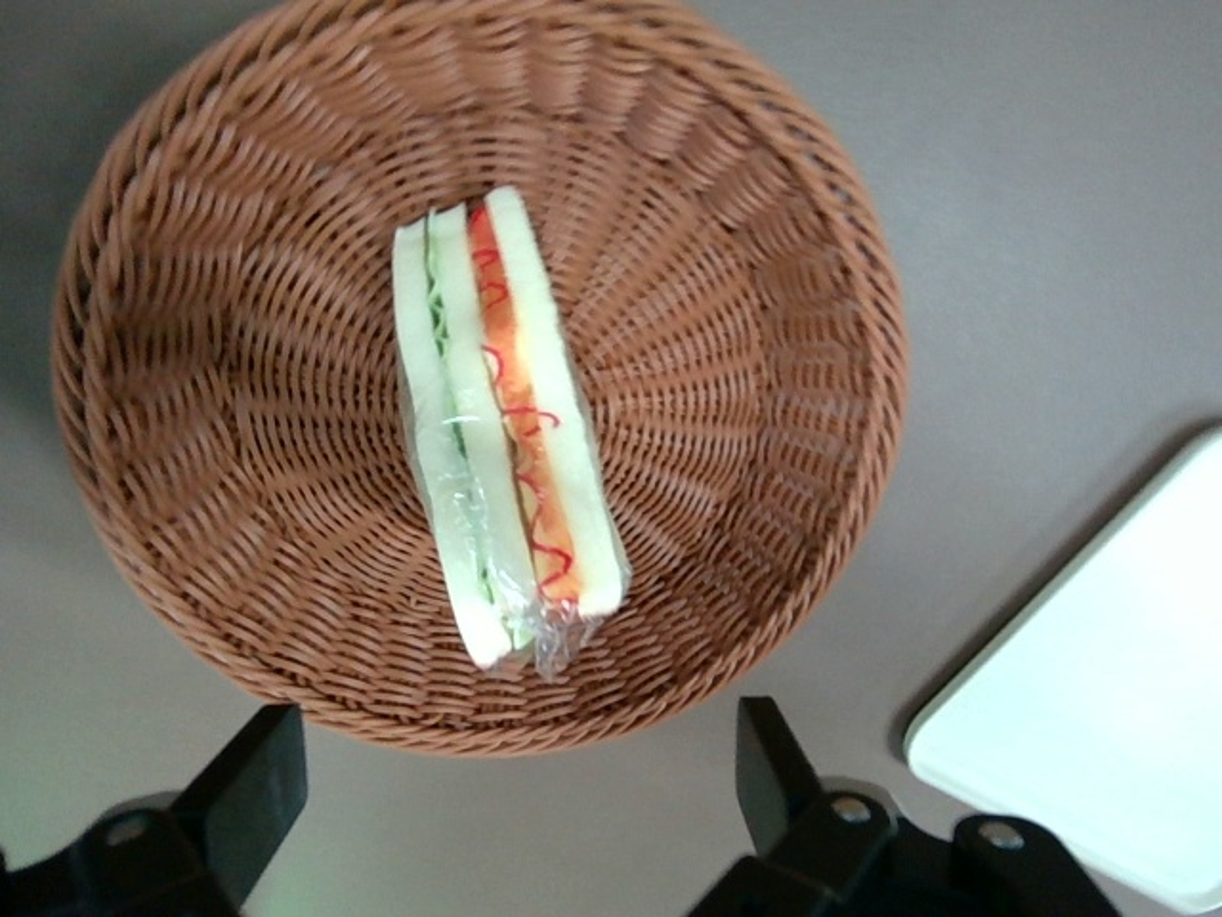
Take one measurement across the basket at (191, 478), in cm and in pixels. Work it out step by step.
Actual span ≈ 28.6 cm
Edge pixels: (54, 378), (905, 378)
Apparent span = 905 - 54 = 851 px
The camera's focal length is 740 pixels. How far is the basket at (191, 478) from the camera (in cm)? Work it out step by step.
Depth = focal length × actual span / apparent span = 740 × 28.6 / 851 = 24.9 cm
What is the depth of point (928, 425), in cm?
35.2
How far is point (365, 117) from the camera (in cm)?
24.0
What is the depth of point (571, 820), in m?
0.424
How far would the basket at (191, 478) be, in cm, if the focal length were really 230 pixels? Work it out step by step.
Depth = focal length × actual span / apparent span = 230 × 28.6 / 851 = 7.7 cm
